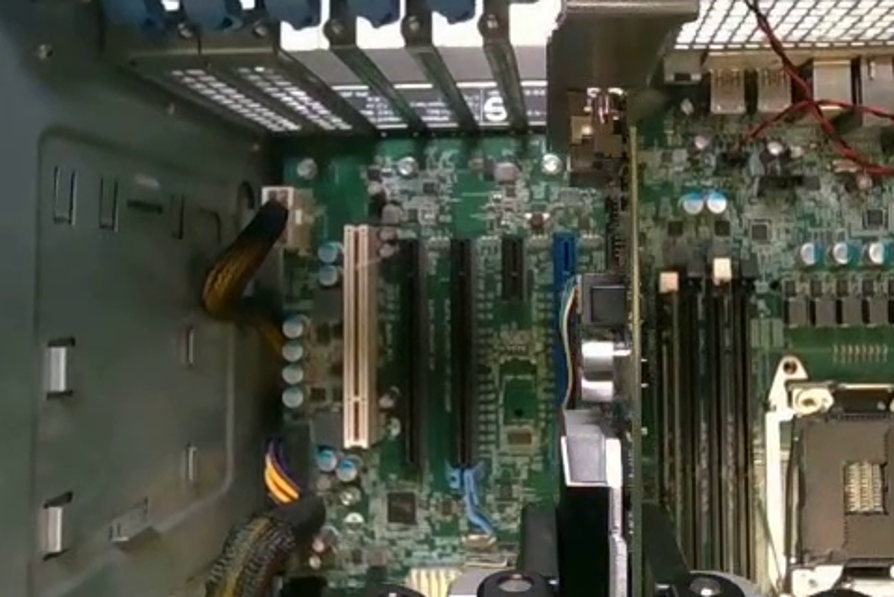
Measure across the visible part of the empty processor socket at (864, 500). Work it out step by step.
Actual size ≈ 5.7 cm
Opposite edges: (864, 416), (864, 564)
Apparent size = 564 − 416 = 148 px
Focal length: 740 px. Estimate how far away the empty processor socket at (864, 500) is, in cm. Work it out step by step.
Depth = focal length × actual size / apparent size = 740 × 5.7 / 148 = 28.5 cm
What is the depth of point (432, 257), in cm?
30.0
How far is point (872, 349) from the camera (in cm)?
29.0
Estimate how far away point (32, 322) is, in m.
0.172
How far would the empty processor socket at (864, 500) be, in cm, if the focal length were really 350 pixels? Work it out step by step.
Depth = focal length × actual size / apparent size = 350 × 5.7 / 148 = 13.5 cm
